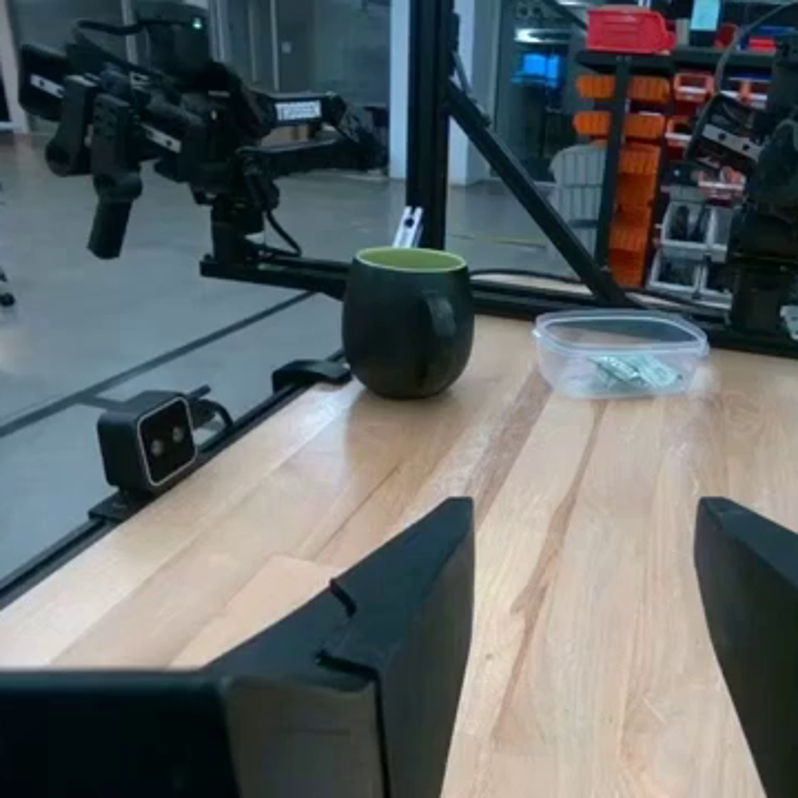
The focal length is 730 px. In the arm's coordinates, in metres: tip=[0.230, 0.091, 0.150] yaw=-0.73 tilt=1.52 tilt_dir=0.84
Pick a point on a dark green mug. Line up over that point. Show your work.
Dark green mug: at (408, 318)
Where the gripper would land: below the picture
Error right in the picture ≈ -0.074 m
Error up in the picture ≈ 0.407 m
Picture right, in the arm's axes = (cos(yaw), sin(yaw)) = (cos(-0.73), sin(-0.73)) = (0.745, -0.667)
Picture up, in the arm's axes = (-sin(yaw), cos(yaw)) = (0.667, 0.745)
Move = error right · picture right + error up · picture up = -0.074 · (0.745, -0.667) + 0.407 · (0.667, 0.745) = (0.216, 0.353) m
New position = tip + move = (0.230, 0.091) + (0.216, 0.353) = (0.446, 0.444) m
Length of the move = √(0.216² + 0.353²) = 0.414 m
Lined up already (within 0.02 m)? 0.414 ≥ 0.02, so no
